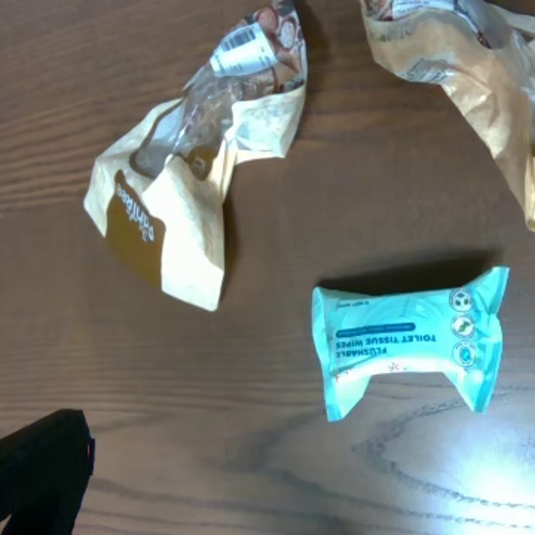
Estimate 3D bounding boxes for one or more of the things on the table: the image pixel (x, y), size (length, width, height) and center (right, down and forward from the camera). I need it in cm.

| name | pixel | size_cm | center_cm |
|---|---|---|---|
| light blue wipes packet | [456, 333] | [12.0, 7.8, 4.9] | [8.9, 4.7, 29.3] |

